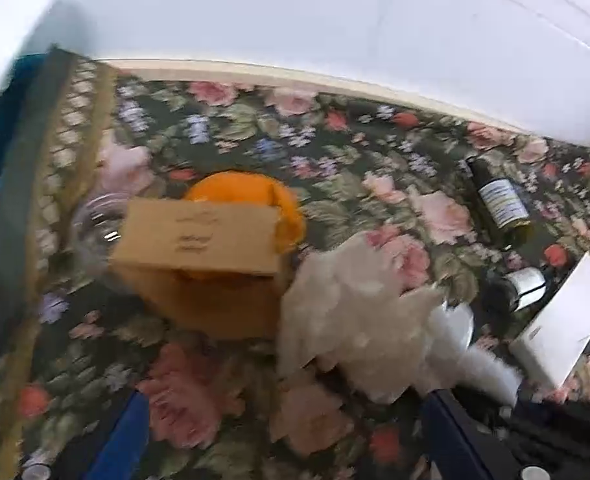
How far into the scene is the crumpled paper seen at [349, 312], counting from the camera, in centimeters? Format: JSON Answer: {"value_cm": 17.7}
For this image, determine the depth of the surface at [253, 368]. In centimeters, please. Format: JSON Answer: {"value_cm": 20.4}
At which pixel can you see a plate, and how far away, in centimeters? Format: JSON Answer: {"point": null, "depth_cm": null}
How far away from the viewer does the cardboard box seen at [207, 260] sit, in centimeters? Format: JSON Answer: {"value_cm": 16.7}
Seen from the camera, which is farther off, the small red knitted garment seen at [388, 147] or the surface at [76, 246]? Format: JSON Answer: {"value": null}
